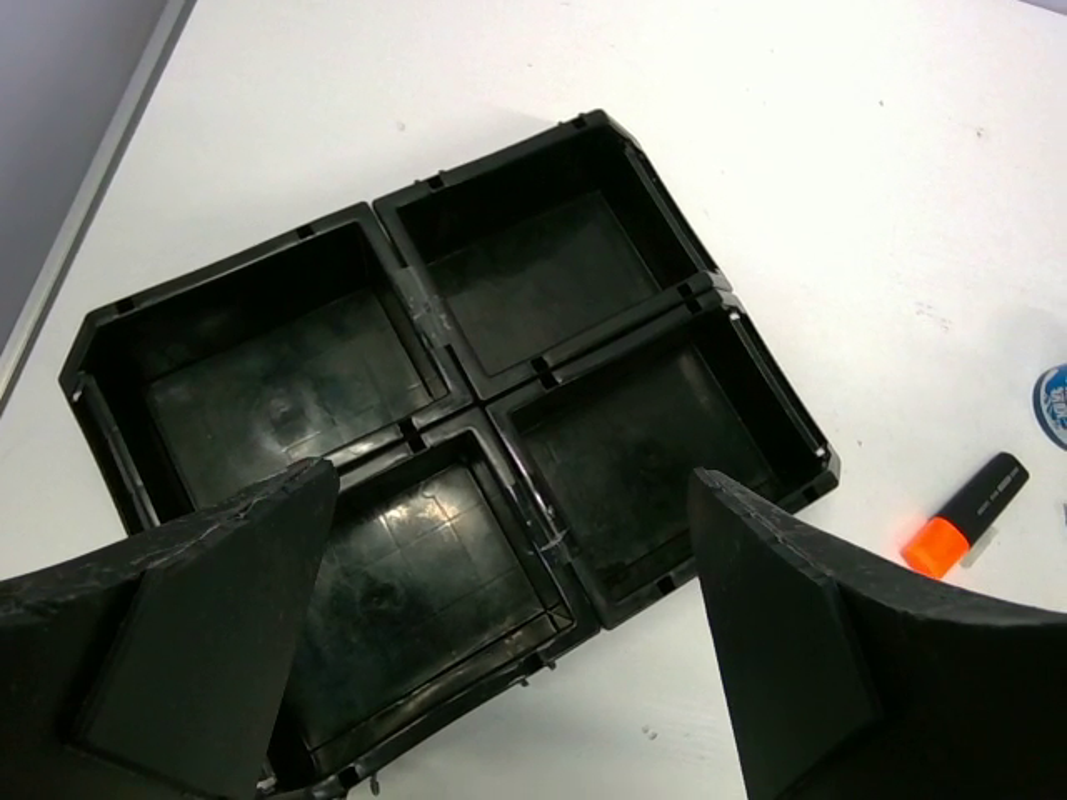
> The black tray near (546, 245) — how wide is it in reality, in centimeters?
11.7
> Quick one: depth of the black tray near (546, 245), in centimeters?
42.3
